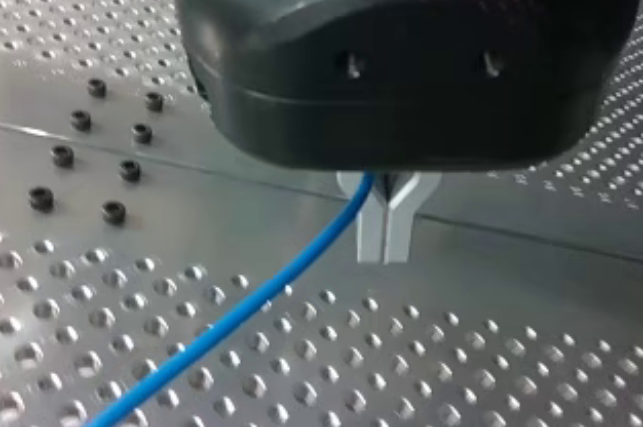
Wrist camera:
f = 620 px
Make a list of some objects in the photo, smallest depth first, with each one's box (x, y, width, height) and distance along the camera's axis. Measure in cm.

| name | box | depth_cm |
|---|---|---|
| black screw | [29, 187, 24, 27] | 26.8 |
| black screw | [103, 201, 24, 25] | 27.5 |
| black screw | [51, 146, 23, 22] | 29.0 |
| black screw | [119, 160, 23, 23] | 29.6 |
| black screw | [70, 111, 22, 20] | 31.2 |
| black screw | [131, 123, 21, 21] | 32.2 |
| black screw | [88, 78, 19, 21] | 33.4 |
| black screw | [146, 92, 18, 21] | 33.9 |

